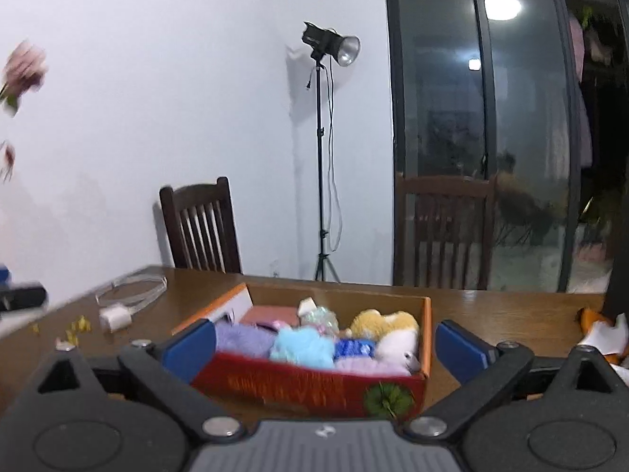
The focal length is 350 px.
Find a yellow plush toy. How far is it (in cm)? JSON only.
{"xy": [368, 325], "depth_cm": 51.2}
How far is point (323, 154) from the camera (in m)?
2.064
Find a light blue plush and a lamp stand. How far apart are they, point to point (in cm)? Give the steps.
Light blue plush: at (297, 346), depth ≈ 42.9 cm
Lamp stand: at (324, 261), depth ≈ 209.5 cm
Gap across the image ≈ 2.3 cm
Depth gap = 209.5 - 42.9 = 166.6 cm
Total distance = √(gap across the image² + depth gap²) = √(2.3² + 166.6²) = 166.6 cm
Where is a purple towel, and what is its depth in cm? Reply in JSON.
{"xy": [243, 340], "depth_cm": 46.5}
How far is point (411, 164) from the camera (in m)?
2.109
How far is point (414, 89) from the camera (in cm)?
198.7
